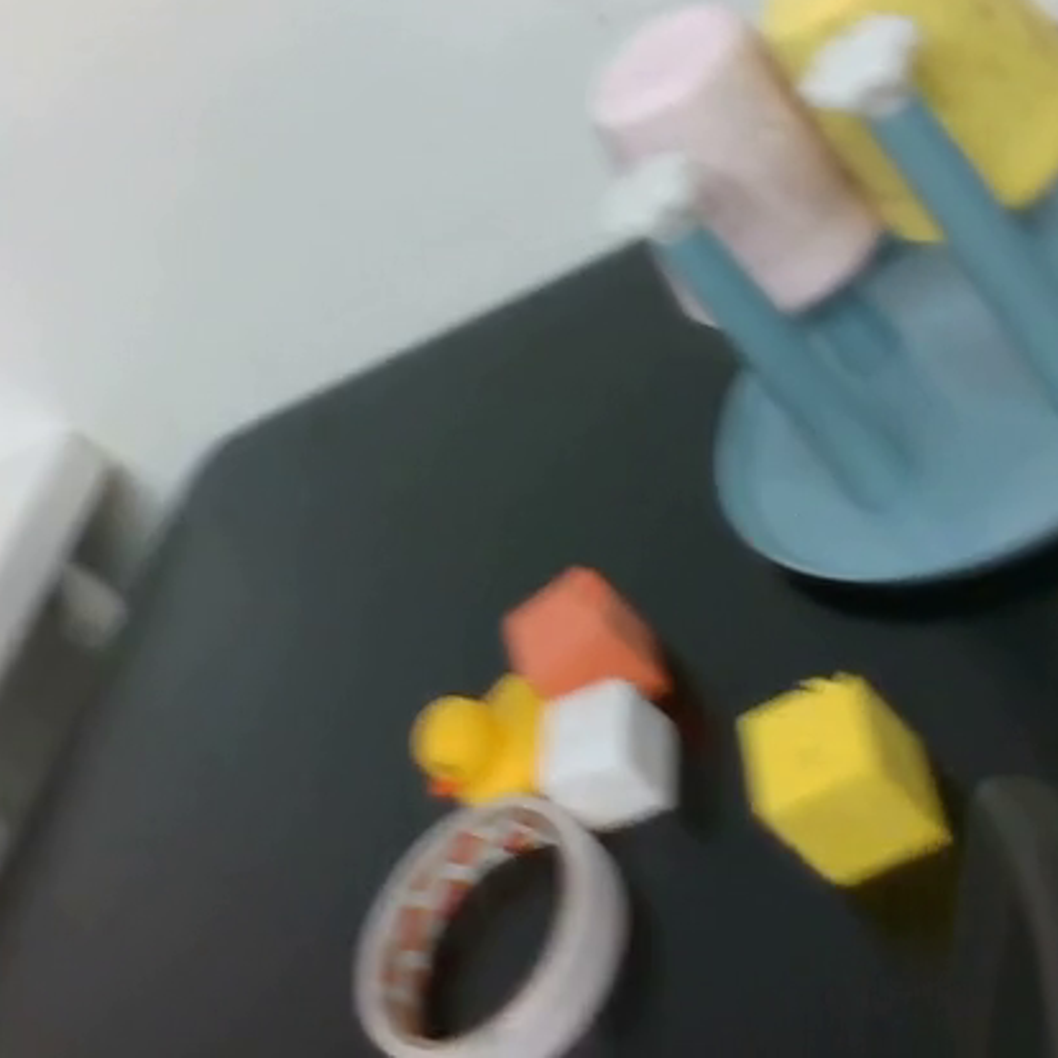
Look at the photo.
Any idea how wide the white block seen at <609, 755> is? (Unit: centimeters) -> approx. 4.4 cm
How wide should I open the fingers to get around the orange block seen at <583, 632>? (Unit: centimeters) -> approx. 5.2 cm
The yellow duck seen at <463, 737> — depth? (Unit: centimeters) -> approx. 52.5 cm
